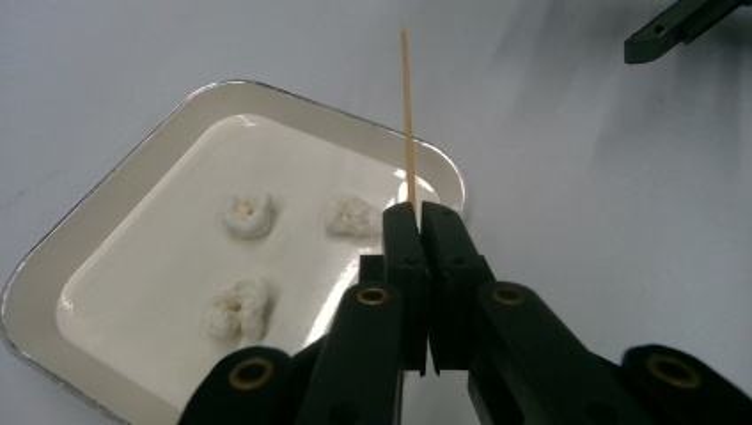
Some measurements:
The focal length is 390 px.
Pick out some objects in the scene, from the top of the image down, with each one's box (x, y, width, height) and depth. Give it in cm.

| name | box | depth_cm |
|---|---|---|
| white tray | [2, 81, 463, 342] | 16.0 |
| white cotton ball | [222, 191, 51, 46] | 16.9 |
| white cotton ball | [325, 195, 56, 42] | 17.1 |

